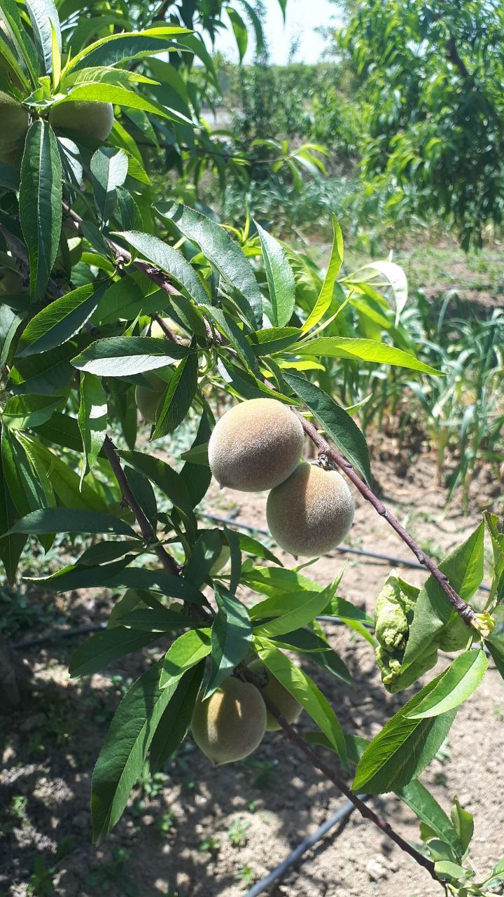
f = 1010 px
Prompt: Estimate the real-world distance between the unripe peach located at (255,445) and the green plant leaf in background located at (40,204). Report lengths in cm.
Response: 16.0

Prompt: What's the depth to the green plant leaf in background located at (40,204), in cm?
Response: 50.0

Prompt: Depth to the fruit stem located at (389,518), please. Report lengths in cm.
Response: 46.0

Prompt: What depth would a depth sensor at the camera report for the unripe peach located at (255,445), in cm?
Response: 48.8

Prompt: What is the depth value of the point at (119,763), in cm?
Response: 52.8

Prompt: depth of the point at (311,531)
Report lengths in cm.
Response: 50.9

